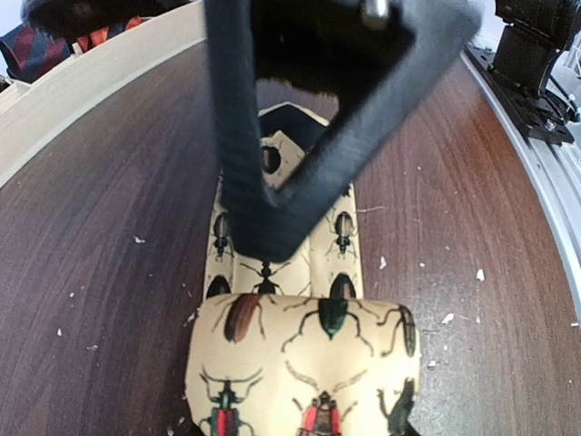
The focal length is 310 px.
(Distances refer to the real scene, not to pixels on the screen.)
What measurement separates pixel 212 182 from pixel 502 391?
0.612 feet

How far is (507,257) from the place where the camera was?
142 mm

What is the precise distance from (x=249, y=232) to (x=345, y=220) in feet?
0.288

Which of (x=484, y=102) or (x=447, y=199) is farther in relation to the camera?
(x=484, y=102)

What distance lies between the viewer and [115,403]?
100 mm

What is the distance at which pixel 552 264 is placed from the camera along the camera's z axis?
13.7 cm

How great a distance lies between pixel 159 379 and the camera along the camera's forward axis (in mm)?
109

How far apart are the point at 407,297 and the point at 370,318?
0.249 feet

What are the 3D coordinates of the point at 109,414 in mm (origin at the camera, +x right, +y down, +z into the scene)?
(-81, 80, 97)

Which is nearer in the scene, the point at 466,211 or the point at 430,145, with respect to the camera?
the point at 466,211

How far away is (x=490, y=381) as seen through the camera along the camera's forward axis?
0.344 ft

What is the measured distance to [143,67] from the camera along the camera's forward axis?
0.274 m

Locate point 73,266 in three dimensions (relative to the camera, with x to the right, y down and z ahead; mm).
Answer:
(-127, 22, 139)

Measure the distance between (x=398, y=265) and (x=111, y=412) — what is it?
0.148m

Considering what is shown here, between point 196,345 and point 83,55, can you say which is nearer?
point 196,345

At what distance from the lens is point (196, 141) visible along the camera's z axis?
19.8 centimetres

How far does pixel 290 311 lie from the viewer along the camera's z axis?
6.6 cm

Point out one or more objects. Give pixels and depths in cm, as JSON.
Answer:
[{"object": "flat length", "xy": [277, 272], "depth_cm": 12.6}, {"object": "roll", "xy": [304, 363], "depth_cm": 5.9}]
